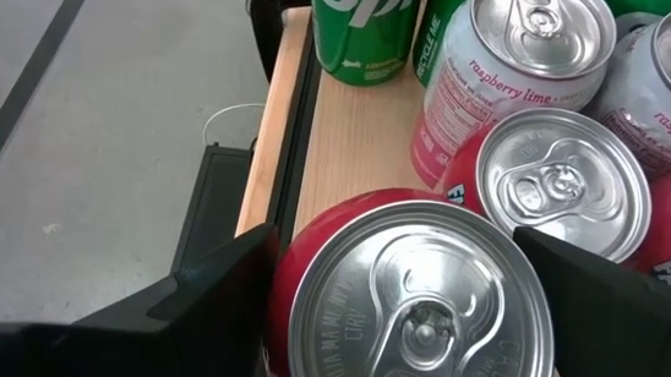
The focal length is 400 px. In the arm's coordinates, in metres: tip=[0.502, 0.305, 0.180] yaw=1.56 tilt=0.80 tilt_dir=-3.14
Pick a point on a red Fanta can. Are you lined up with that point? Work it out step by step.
Red Fanta can: at (557, 181)
Where the gripper would land if lowered straight down: (396, 241)
Error right in the picture ≈ 0.051 m
Error up in the picture ≈ 0.020 m
Picture right, in the arm's axes = (cos(yaw), sin(yaw)) = (cos(1.56), sin(1.56)) = (0.011, 1.000)
Picture up, in the arm's axes = (-sin(yaw), cos(yaw)) = (-1.000, 0.011)
Move = error right × picture right + error up × picture up = 0.051 × (0.011, 1.000) + 0.020 × (-1.000, 0.011) = (-0.019, 0.051) m
Target = tip + move = (0.502, 0.305) + (-0.019, 0.051) = (0.483, 0.356) m
Length of the move = √((-0.019)² + 0.051²) = 0.054 m
Lined up (within 0.02 m)? 0.054 ≥ 0.02, so no
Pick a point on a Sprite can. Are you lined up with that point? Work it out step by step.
Sprite can: at (363, 10)
Where the gripper would land if lowered straight down: (396, 241)
Error right in the picture ≈ -0.009 m
Error up in the picture ≈ 0.132 m
Picture right, in the arm's axes = (cos(yaw), sin(yaw)) = (cos(1.56), sin(1.56)) = (0.011, 1.000)
Picture up, in the arm's axes = (-sin(yaw), cos(yaw)) = (-1.000, 0.011)
Move = error right × picture right + error up × picture up = -0.009 × (0.011, 1.000) + 0.132 × (-1.000, 0.011) = (-0.132, -0.008) m
Target = tip + move = (0.502, 0.305) + (-0.132, -0.008) = (0.370, 0.297) m
Length of the move = √((-0.132)² + (-0.008)²) = 0.132 m
Lined up (within 0.02 m)? 0.132 ≥ 0.02, so no
